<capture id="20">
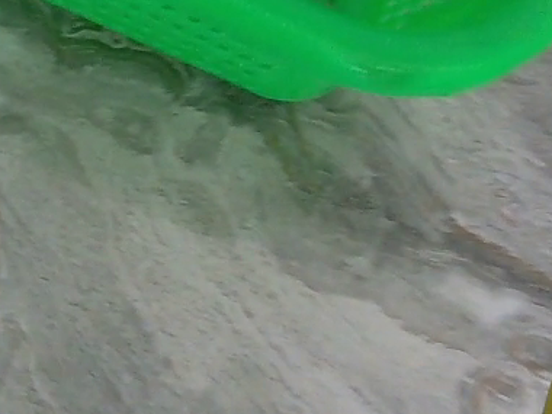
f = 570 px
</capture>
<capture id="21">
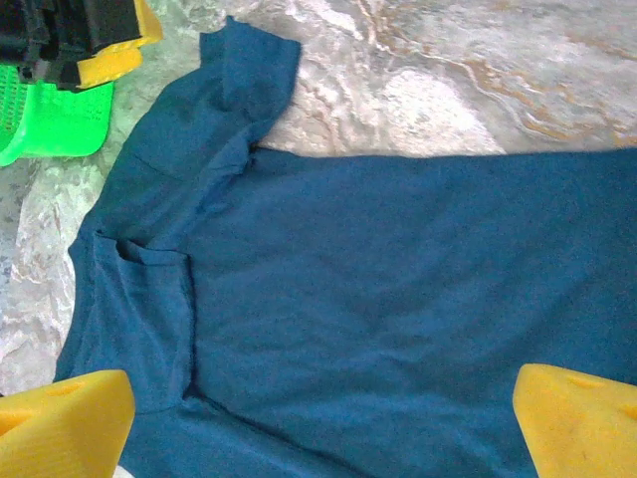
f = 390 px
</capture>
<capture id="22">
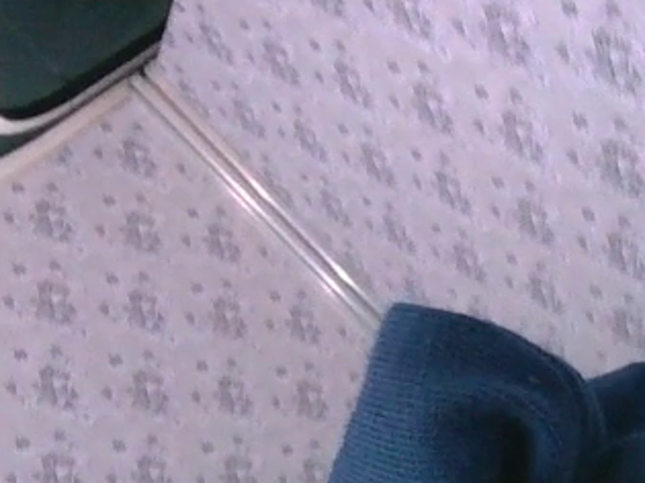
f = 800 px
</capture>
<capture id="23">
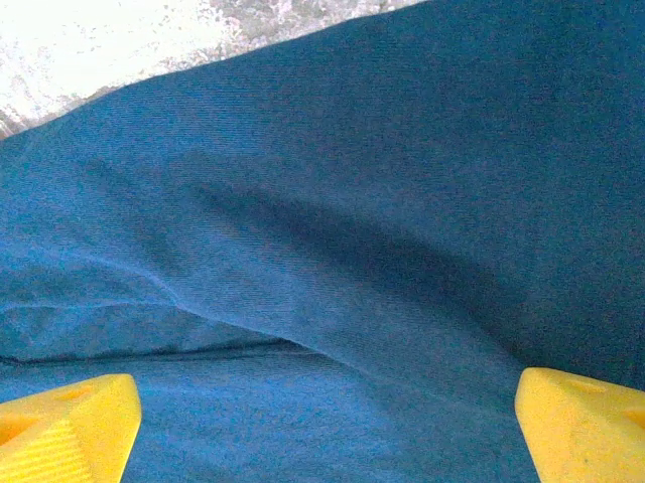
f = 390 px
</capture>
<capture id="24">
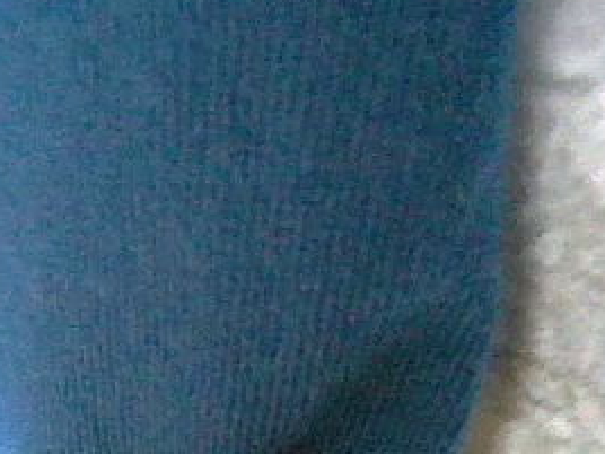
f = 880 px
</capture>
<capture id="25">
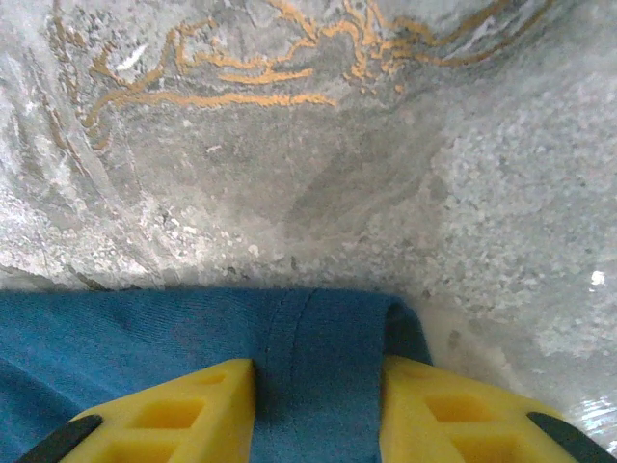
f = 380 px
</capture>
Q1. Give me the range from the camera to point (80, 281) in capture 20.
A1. 18.9 centimetres

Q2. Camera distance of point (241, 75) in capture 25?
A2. 7.5 centimetres

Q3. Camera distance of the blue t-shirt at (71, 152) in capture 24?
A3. 6.5 centimetres

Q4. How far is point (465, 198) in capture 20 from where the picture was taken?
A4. 23.6 centimetres

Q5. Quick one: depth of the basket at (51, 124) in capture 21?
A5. 39.5 centimetres

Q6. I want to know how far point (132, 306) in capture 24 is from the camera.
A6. 6.9 centimetres

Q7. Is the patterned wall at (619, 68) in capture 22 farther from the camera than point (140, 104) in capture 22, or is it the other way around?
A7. point (140, 104) in capture 22

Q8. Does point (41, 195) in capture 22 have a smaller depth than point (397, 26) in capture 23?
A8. no

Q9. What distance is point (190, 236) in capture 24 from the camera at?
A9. 6.3 centimetres

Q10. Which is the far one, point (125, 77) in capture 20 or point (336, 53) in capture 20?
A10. point (125, 77) in capture 20

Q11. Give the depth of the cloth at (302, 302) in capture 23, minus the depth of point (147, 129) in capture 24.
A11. 6.9 centimetres

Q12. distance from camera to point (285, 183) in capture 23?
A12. 13.0 centimetres

